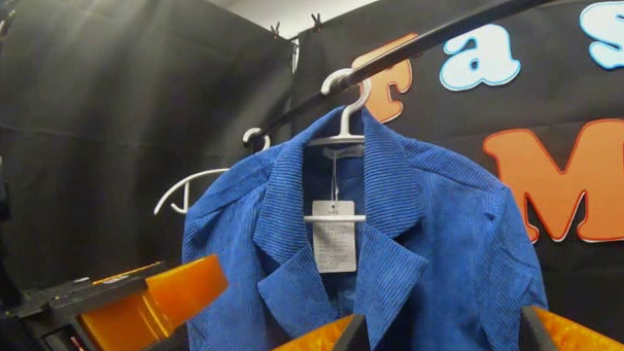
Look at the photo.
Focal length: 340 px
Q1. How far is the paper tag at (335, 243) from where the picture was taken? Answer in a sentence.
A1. In camera coordinates, the paper tag at (335, 243) has a depth of 38.8 centimeters.

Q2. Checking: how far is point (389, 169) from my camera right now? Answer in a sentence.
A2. Point (389, 169) is at a depth of 33.1 centimeters.

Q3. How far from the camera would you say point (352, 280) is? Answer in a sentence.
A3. Looking through the camera, point (352, 280) is about 38.2 centimeters away.

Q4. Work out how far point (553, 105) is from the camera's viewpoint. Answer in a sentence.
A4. The distance from the camera to point (553, 105) is 58.9 centimeters.

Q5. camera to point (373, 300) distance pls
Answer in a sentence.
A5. From where the picture was taken, point (373, 300) is about 30.5 centimeters away.

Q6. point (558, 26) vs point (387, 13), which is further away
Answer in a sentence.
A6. Depth comparison of point (558, 26) and point (387, 13): the farther is point (387, 13).

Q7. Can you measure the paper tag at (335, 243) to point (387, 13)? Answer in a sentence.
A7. The segment joining the paper tag at (335, 243) and point (387, 13) has a length of 96.8 centimeters.

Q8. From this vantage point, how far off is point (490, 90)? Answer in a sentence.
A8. The distance from the camera to point (490, 90) is 70.3 centimeters.

